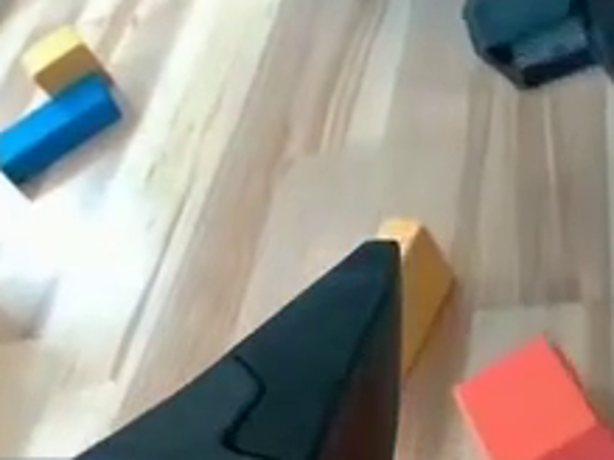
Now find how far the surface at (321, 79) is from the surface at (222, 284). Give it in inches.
4.2
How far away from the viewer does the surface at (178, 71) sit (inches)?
18.1
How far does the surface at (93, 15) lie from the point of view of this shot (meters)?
0.545
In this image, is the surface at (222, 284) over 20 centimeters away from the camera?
yep
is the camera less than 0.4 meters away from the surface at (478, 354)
yep
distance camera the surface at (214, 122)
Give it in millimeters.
415
